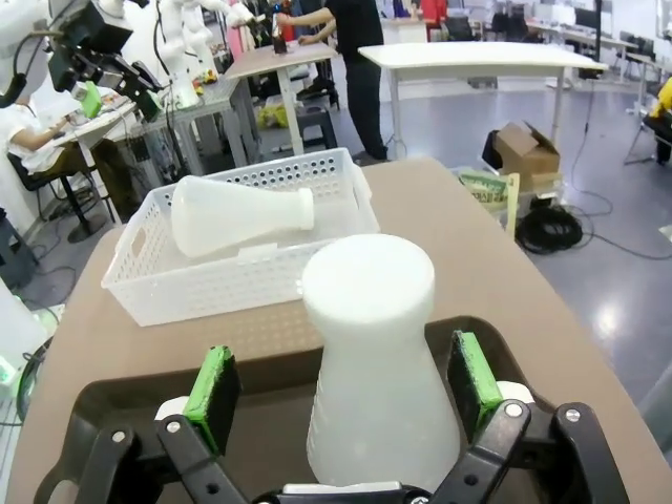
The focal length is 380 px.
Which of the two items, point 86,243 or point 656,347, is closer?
point 656,347

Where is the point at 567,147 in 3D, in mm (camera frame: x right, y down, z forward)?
(1870, -920, 2594)

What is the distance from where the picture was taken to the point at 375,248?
0.503ft

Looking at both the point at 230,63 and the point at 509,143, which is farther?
the point at 230,63

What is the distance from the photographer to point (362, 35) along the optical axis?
1950mm

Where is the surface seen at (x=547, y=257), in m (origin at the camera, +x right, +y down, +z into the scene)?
(1.029, -0.016, 1.664)

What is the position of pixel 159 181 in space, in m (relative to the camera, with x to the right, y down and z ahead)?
(-1.091, -0.490, 2.125)

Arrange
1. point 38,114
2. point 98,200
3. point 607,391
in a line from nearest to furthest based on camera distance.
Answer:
point 607,391
point 38,114
point 98,200

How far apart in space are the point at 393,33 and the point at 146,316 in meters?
5.164

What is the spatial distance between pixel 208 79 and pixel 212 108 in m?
0.714

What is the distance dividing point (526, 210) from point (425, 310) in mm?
2020

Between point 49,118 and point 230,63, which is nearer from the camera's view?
point 49,118

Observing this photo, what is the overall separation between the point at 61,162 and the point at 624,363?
3314mm

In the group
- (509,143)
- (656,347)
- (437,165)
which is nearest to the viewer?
(437,165)

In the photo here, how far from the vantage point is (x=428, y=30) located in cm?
466.3

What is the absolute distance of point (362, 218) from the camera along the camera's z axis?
15.77 inches

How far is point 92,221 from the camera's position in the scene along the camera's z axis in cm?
260.5

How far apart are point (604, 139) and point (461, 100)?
1632mm

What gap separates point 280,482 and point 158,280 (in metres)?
0.218

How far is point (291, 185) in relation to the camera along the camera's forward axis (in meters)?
0.515

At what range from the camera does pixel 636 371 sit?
1.090 meters

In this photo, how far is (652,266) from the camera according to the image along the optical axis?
1477 millimetres

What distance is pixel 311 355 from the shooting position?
0.987ft
